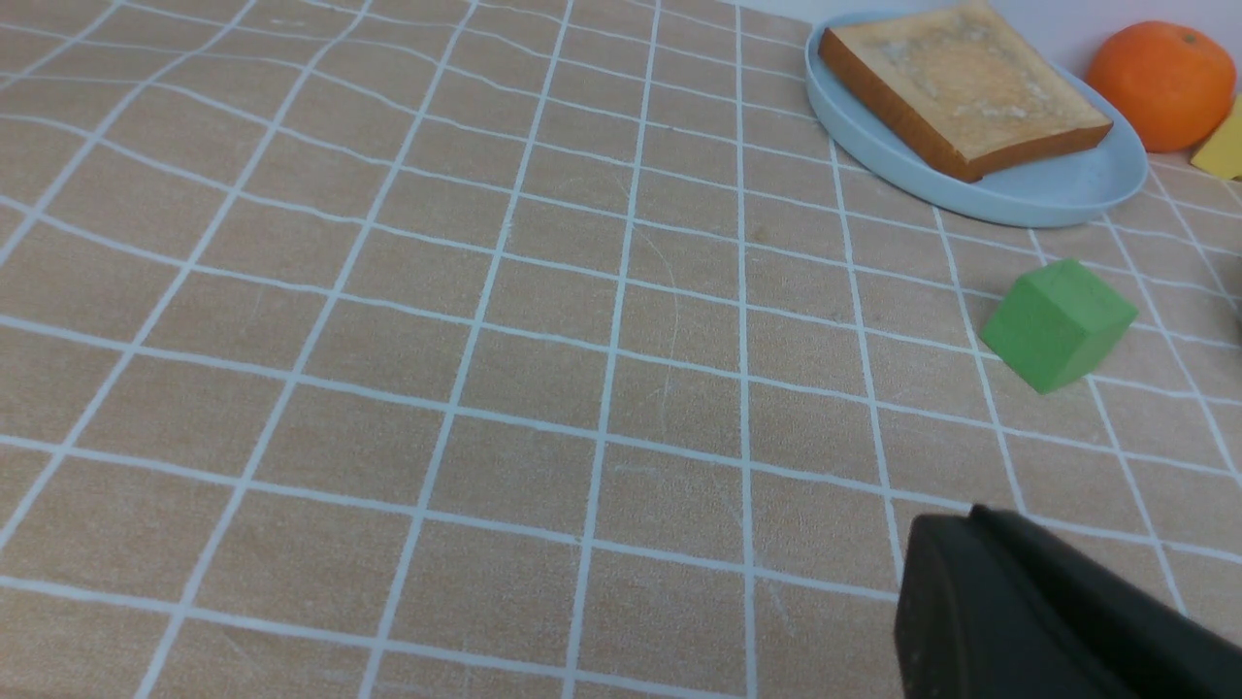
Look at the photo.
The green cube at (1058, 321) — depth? About 32.4 centimetres.
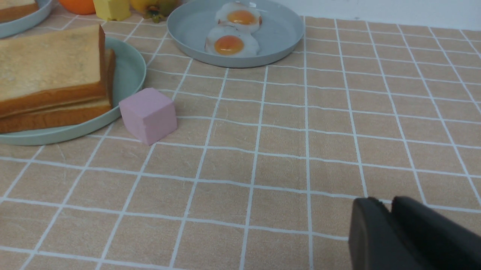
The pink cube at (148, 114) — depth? About 29.7 centimetres.
